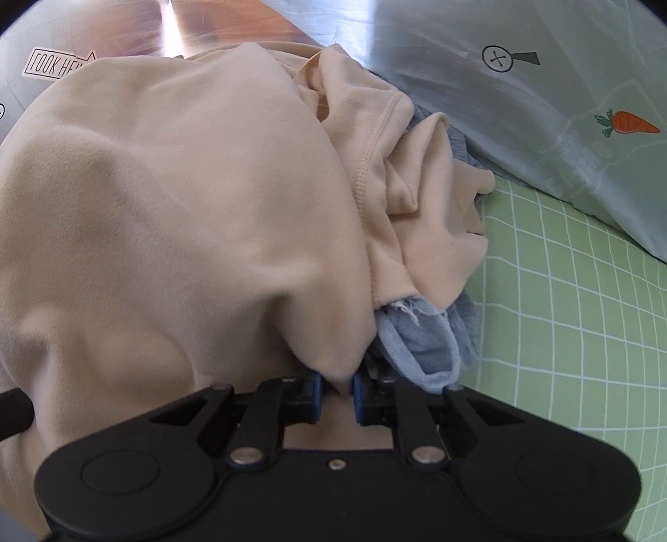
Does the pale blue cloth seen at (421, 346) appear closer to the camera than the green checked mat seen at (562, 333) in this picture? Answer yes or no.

Yes

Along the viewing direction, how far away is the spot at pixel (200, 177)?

11.2 centimeters

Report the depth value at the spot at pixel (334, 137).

13.7 centimeters

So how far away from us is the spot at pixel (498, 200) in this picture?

28.7 centimeters

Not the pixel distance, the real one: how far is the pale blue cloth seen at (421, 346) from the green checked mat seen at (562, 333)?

19.7 centimeters

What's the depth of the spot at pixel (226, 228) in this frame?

10.7 centimeters

